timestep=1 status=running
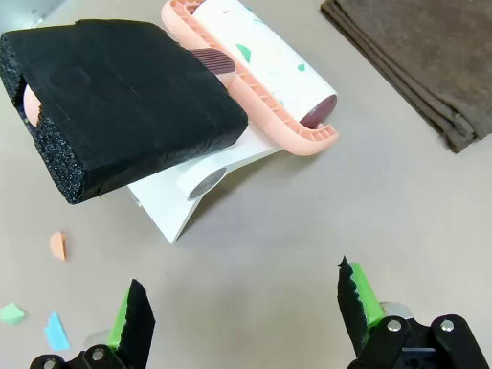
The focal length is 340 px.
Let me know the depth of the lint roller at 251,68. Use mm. ~190 mm.
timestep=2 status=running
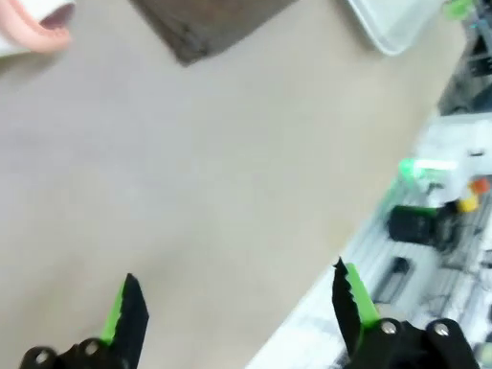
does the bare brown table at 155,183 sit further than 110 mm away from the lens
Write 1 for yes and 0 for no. 1
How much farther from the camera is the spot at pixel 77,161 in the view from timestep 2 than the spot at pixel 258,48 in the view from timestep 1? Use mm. 45 mm.
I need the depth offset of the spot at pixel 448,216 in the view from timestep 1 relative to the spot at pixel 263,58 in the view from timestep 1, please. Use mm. ~35 mm.
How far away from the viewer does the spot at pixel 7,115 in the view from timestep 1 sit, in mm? ~274 mm.
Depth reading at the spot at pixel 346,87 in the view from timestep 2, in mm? ~396 mm.
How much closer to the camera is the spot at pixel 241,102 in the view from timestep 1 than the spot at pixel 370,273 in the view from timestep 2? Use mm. 487 mm.
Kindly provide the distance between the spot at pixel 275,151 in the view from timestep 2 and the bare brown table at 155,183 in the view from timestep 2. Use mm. ~126 mm.
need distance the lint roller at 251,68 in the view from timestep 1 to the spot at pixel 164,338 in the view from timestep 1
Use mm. ~197 mm.
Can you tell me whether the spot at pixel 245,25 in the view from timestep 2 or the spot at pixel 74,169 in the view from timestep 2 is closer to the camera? The spot at pixel 74,169 in the view from timestep 2.
